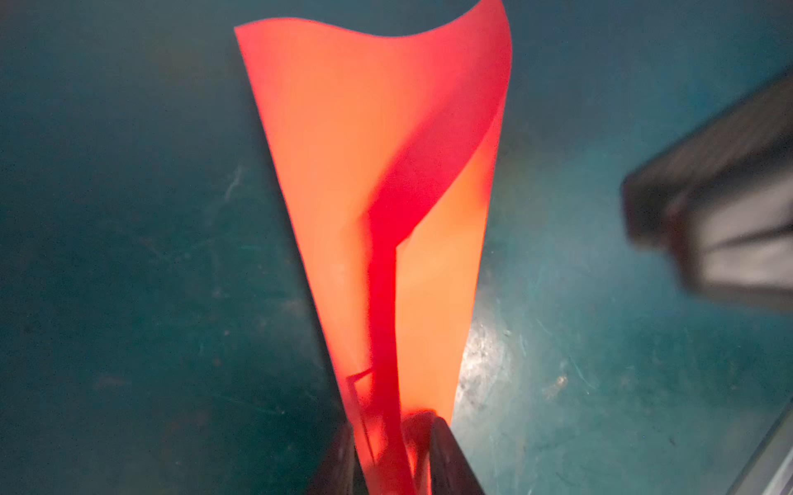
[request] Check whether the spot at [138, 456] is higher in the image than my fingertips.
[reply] no
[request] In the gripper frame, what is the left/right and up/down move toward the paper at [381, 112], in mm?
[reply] left 3 mm, then up 85 mm
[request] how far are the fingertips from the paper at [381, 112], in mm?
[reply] 99 mm
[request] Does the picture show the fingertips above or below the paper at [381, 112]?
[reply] below
